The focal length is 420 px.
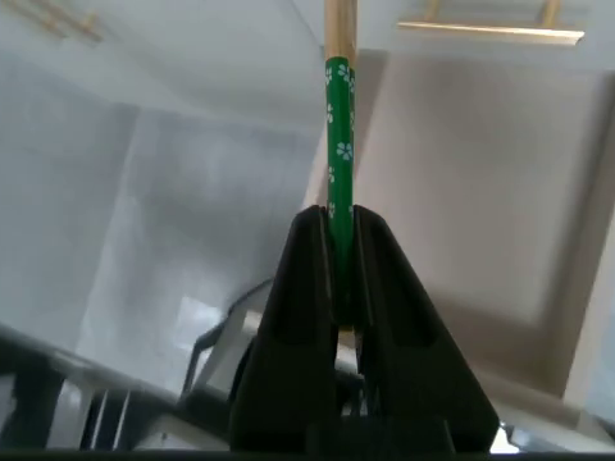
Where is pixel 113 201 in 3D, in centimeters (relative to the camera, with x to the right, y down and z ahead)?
(-60.2, -9.0, 129.5)

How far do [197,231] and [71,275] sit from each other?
42.8 cm

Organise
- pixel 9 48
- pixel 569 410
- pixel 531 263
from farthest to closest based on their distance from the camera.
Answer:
pixel 9 48, pixel 531 263, pixel 569 410

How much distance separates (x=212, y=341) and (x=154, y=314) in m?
0.430

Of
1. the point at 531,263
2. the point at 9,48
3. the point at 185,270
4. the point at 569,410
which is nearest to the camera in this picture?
the point at 569,410

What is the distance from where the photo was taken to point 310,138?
1039 mm

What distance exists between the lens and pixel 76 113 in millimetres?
1113

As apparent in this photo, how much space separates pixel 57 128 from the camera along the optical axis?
3.549 ft

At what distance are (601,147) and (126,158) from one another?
3.931ft

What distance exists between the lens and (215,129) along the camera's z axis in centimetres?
115.1

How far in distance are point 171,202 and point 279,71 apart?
2.429 ft

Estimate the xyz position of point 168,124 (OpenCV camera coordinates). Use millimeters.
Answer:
(-405, -309, 1218)

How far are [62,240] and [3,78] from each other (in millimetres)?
448

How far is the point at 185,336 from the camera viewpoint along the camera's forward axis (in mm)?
1217

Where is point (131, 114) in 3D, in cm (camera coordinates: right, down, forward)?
(-52.5, -34.6, 124.2)

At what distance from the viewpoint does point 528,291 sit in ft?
1.886

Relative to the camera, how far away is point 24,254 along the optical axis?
1110mm

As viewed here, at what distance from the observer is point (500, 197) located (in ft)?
1.932

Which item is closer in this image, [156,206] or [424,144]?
[424,144]

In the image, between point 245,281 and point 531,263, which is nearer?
point 531,263

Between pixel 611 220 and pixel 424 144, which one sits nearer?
pixel 611 220

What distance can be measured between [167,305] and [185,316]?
0.236 ft

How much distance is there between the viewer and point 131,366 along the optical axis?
1307 mm
